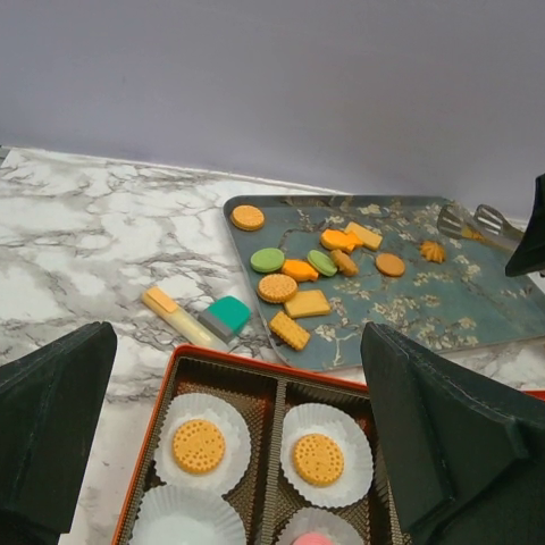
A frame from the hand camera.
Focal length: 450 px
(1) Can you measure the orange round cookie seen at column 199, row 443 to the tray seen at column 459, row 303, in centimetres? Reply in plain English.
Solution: A string stretched from the orange round cookie seen at column 199, row 443 to the tray seen at column 459, row 303 would measure 41.8 cm.
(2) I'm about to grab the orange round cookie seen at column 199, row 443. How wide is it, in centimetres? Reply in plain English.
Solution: The breadth of the orange round cookie seen at column 199, row 443 is about 4.6 cm.
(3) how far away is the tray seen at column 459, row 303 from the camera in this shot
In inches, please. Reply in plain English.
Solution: The tray seen at column 459, row 303 is at a depth of 24.4 in.
